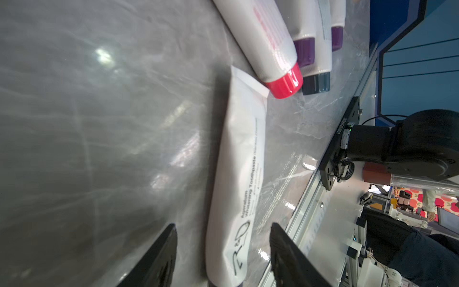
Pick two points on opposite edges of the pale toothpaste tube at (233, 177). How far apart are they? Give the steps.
True span ≈ 3.6 cm
Edge pixels: (215, 175), (262, 182)
Apparent span = √((262 - 215)² + (182 - 175)²) = 48 px
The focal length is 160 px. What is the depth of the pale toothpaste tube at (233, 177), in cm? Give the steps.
Distance from the camera = focal length · true span / apparent span = 160 · 3.6 / 48 = 12.0 cm
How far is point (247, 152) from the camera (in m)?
0.111
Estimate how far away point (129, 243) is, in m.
0.091
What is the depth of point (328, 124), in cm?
27.1
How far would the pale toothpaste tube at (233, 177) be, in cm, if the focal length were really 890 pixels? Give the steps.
Distance from the camera = focal length · true span / apparent span = 890 · 3.6 / 48 = 66.8 cm
